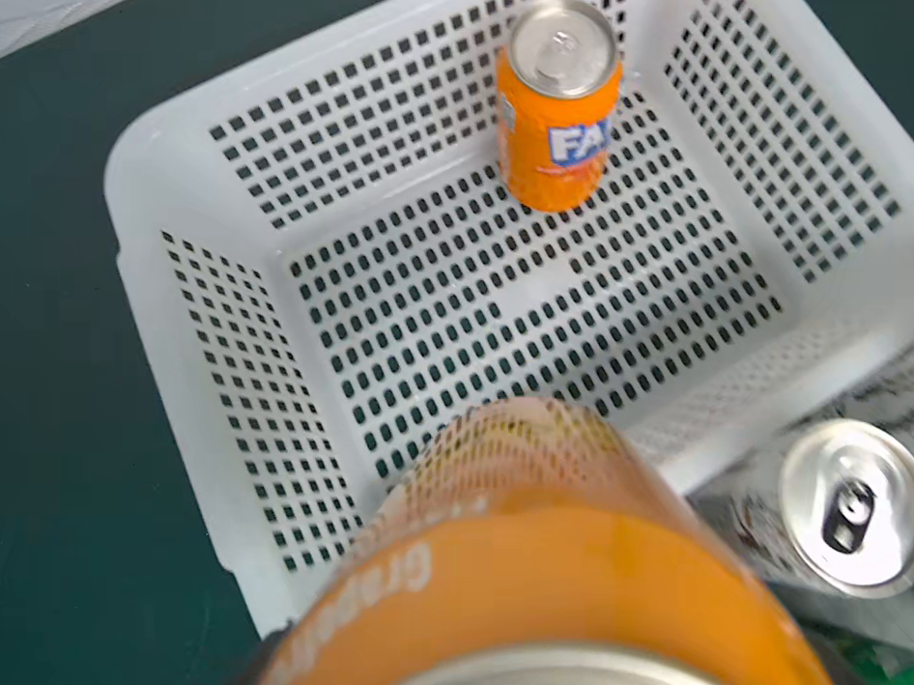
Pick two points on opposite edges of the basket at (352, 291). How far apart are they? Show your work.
Real size ≈ 34.7 cm
Edge pixels: (164, 403), (879, 99)
Size in pixels = √((879 − 164)² + (403 − 99)²) = 777 px
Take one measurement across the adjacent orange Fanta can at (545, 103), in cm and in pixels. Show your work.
Real size ≈ 5.6 cm
Edge pixels: (498, 100), (614, 108)
Size in pixels = √((614 − 498)² + (108 − 100)²) = 116 px
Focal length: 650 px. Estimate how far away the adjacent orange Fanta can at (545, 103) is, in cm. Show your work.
Depth = focal length × real size ÷ size in pixels = 650 × 5.6 ÷ 116 = 31.4 cm
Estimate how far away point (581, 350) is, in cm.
38.1
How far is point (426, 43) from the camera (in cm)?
34.5
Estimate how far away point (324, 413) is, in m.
0.36
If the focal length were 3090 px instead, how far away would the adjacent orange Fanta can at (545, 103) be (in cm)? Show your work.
Depth = focal length × real size ÷ size in pixels = 3090 × 5.6 ÷ 116 = 149.2 cm
